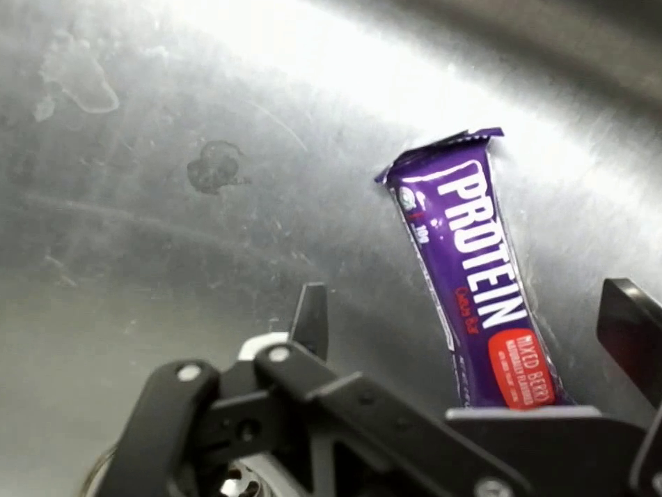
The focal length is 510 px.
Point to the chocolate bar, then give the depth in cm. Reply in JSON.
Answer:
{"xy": [474, 270], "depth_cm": 19.3}

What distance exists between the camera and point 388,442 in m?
0.082

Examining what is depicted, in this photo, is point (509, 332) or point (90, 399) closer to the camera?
point (509, 332)

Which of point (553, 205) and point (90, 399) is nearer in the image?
point (553, 205)

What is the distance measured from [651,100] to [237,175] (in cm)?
16.7

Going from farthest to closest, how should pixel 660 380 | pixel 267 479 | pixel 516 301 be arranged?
pixel 267 479 > pixel 516 301 > pixel 660 380

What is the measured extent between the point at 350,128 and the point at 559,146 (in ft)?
0.273

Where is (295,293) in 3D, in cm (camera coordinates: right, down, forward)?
(-1.5, 1.9, 21.9)

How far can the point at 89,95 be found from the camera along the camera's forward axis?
0.709ft

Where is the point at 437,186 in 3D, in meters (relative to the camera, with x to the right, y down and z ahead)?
(0.041, -0.024, 0.195)

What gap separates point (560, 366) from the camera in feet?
0.684

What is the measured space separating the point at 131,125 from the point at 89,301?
0.078m

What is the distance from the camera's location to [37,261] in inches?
9.07

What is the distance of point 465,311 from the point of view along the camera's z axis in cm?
19.6

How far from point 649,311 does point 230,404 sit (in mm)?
109

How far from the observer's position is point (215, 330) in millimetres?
225

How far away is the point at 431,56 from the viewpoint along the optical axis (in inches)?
7.78

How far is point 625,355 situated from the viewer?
140 mm
